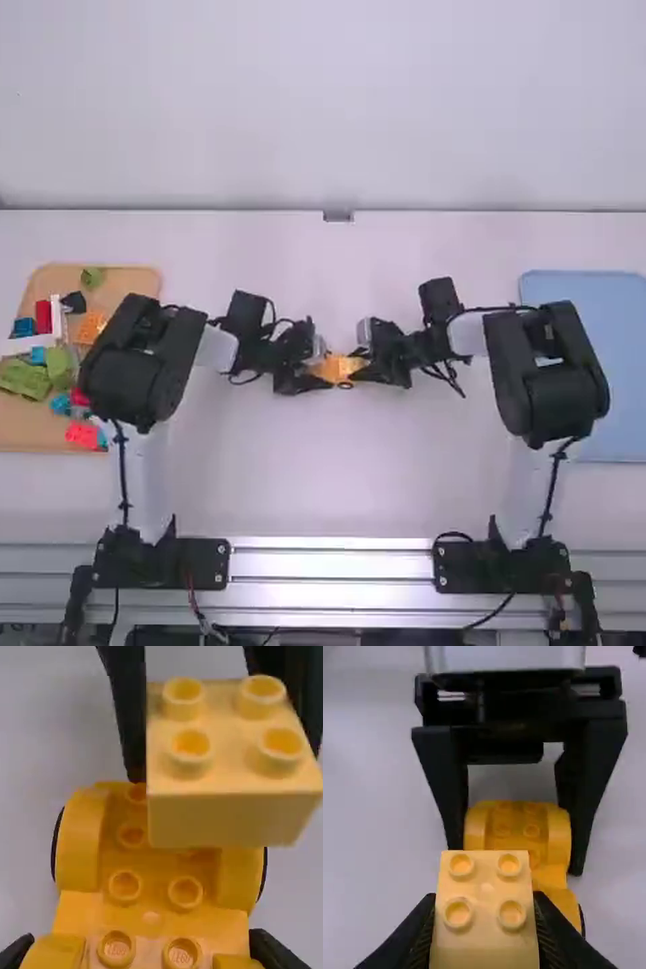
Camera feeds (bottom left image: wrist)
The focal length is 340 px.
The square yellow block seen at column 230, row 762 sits 6.3 cm from the camera.
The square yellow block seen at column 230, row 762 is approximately 3.1 cm in width.
